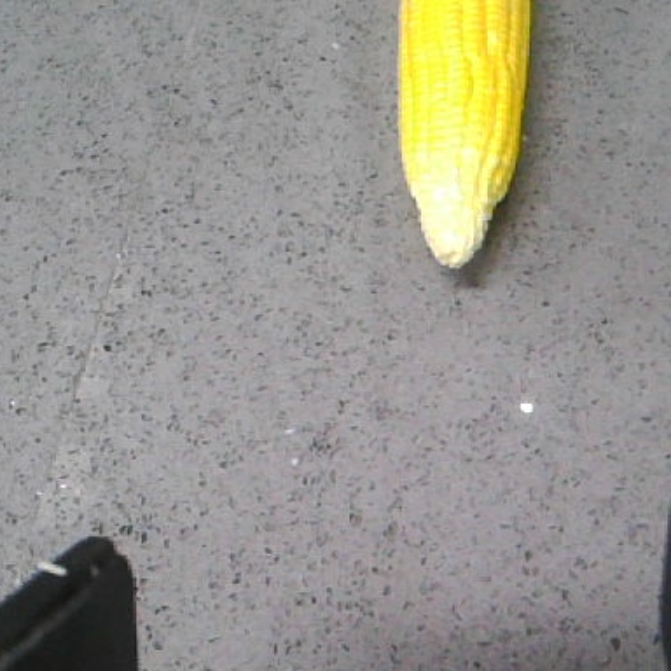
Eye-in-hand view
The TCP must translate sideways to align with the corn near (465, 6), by 0.023 meters to the right.
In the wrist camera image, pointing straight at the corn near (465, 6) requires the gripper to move up.
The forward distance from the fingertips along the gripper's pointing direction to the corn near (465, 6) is 0.237 meters.
